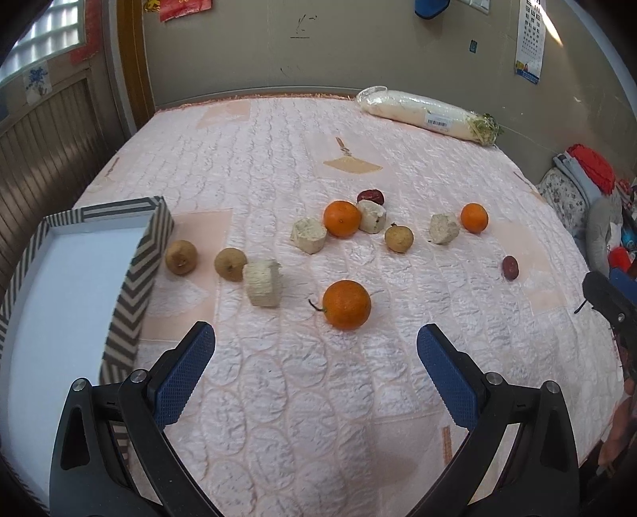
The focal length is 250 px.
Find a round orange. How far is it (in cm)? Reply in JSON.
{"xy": [341, 216], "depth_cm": 20.3}
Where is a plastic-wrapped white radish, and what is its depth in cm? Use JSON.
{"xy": [423, 112], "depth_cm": 38.0}
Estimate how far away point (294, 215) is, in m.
0.231
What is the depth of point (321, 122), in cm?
38.7
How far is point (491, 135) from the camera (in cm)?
38.3
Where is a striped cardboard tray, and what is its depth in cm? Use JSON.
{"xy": [109, 246], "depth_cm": 19.1}
